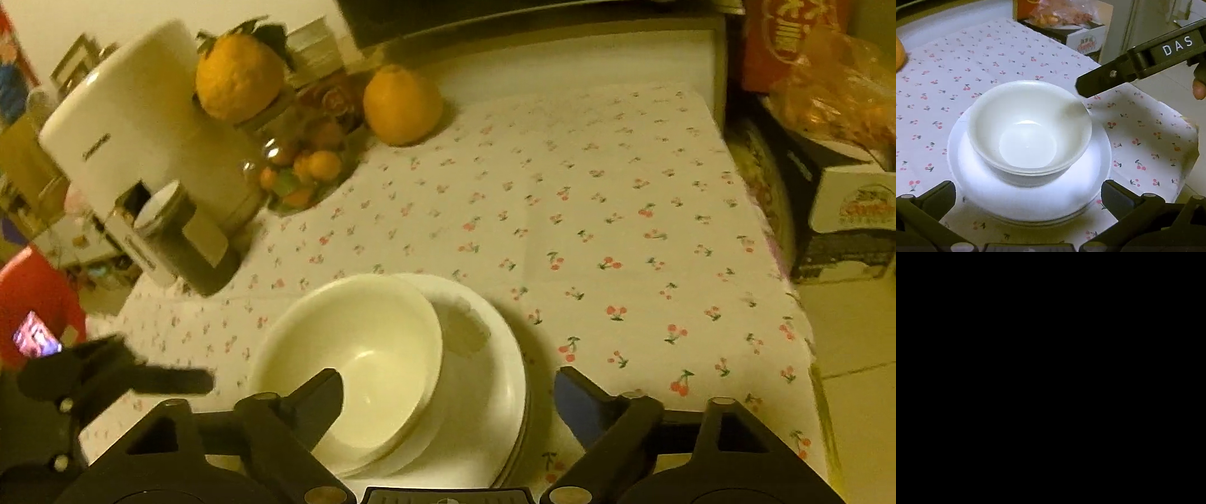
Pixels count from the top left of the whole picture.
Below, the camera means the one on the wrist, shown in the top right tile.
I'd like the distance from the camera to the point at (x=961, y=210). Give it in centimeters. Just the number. 21.3
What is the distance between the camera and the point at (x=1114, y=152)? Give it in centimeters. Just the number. 29.4
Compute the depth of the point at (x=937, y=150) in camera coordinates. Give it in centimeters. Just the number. 26.2
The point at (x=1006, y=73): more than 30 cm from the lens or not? Yes
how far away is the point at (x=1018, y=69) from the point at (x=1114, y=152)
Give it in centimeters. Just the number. 23.1
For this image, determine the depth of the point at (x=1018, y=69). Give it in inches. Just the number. 16.0
